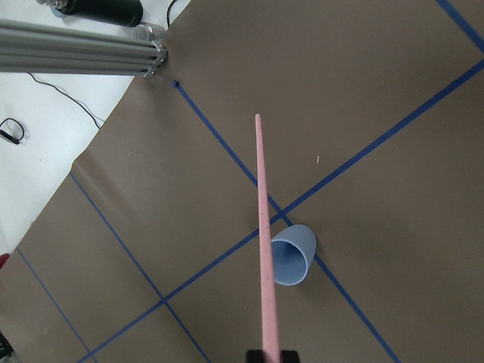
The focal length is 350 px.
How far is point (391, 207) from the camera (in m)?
0.554
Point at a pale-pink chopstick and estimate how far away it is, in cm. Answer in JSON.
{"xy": [271, 348], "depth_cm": 13.9}
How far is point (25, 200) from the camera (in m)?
1.163
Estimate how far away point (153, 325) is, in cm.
87.7
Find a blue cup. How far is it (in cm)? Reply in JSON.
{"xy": [295, 243], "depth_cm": 52.5}
